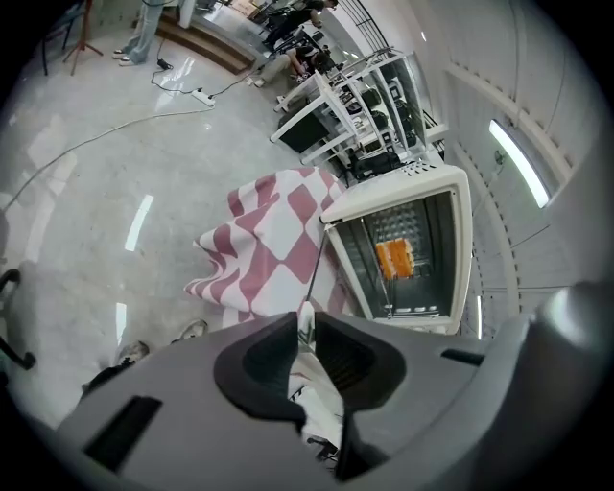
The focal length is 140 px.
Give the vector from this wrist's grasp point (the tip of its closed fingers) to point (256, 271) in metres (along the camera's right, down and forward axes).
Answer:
(-0.078, -0.013, 0.089)

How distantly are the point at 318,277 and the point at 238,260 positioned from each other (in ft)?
0.540

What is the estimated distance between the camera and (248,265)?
0.226 metres

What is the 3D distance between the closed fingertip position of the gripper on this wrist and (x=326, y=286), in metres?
0.181

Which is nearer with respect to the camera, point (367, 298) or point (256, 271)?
point (256, 271)

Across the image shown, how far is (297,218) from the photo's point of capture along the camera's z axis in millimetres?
257

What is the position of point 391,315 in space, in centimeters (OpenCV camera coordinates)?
(24.7, 20.8, 35.3)

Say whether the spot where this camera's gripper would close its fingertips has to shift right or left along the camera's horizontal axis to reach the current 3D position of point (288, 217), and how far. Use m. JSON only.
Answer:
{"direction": "left", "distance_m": 0.037}

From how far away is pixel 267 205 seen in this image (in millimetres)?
222

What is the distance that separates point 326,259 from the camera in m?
0.302

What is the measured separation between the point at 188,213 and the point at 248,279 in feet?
2.533

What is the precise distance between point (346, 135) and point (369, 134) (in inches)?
175.66

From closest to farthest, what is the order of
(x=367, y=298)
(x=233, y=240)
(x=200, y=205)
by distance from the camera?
(x=233, y=240)
(x=367, y=298)
(x=200, y=205)

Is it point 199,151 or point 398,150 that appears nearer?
point 199,151

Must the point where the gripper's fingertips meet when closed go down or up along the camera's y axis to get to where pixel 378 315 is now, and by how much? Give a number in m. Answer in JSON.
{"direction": "down", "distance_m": 0.161}

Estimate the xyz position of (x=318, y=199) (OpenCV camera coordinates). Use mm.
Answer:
(31, -103, 331)

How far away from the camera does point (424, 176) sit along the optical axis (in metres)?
0.169

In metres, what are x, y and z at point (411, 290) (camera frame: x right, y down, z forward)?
(0.323, 0.143, 0.374)

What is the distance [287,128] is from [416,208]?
145.7cm

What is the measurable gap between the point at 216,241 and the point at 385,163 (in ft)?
8.590

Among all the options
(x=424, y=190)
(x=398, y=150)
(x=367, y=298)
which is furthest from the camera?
(x=398, y=150)

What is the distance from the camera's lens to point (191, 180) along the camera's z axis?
0.703m

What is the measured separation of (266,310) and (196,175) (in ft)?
3.223

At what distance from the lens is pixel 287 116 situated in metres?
1.429

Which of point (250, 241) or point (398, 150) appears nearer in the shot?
point (250, 241)

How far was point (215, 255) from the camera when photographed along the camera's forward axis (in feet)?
1.096

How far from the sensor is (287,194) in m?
0.248
